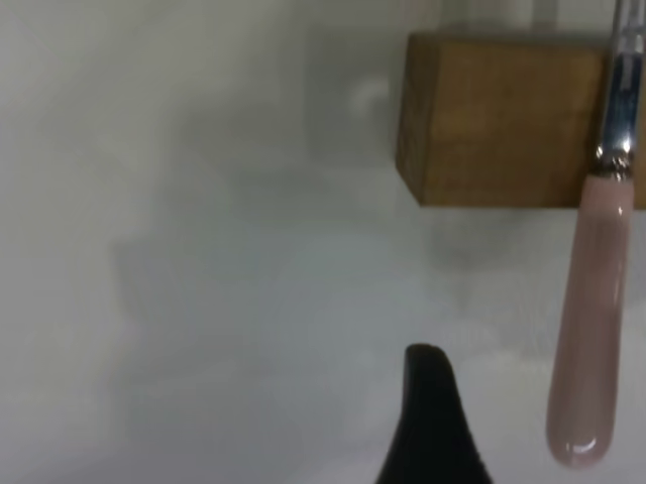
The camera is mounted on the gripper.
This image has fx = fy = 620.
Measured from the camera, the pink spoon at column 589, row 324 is 127mm away.
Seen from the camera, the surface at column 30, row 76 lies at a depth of 150mm.
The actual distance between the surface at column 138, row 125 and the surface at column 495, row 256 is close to 104mm.
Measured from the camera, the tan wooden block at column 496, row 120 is 132mm away.
